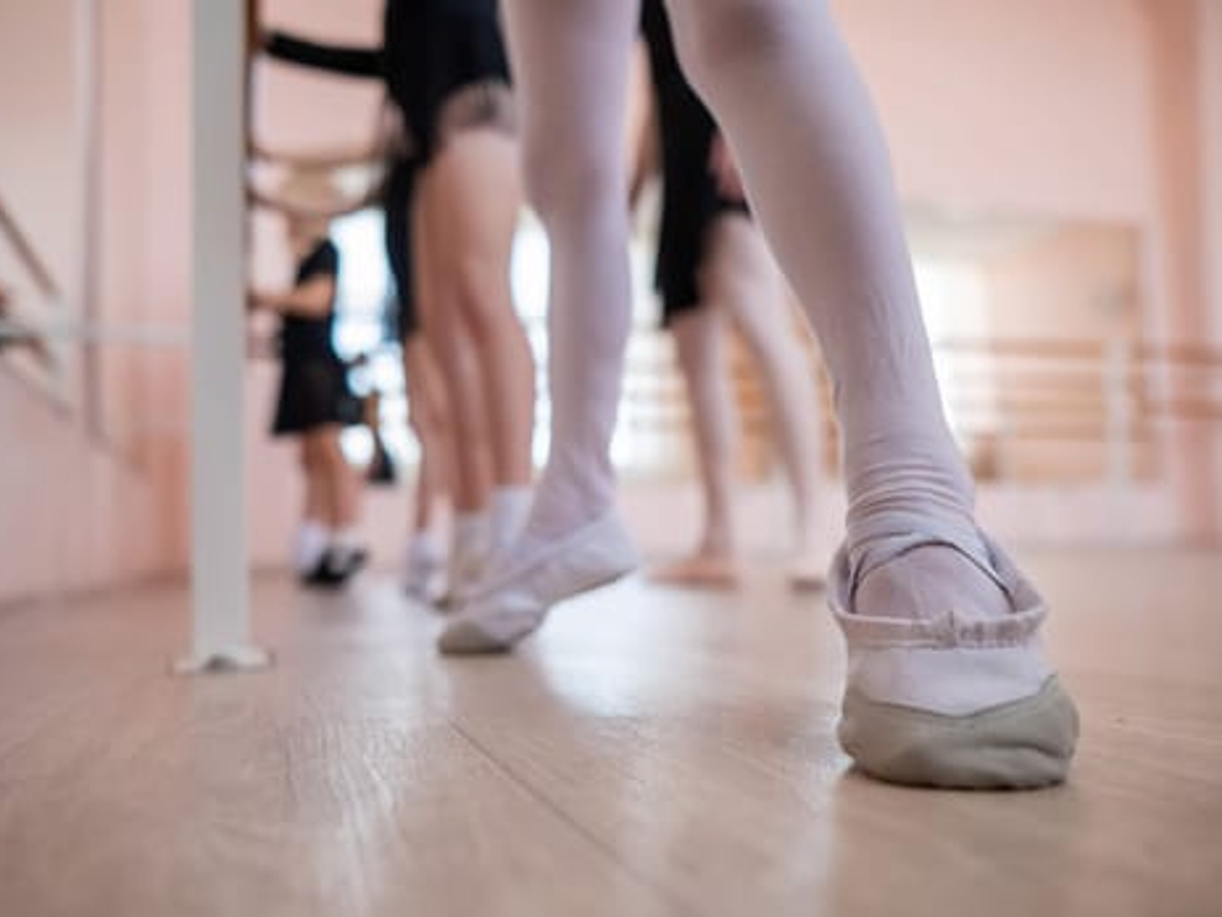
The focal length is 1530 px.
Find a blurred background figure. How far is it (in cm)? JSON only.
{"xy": [317, 409], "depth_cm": 460.9}
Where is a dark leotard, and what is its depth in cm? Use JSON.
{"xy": [312, 362], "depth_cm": 466.1}
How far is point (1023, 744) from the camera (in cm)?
158.9
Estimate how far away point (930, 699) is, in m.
1.611
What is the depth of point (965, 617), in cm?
163.4
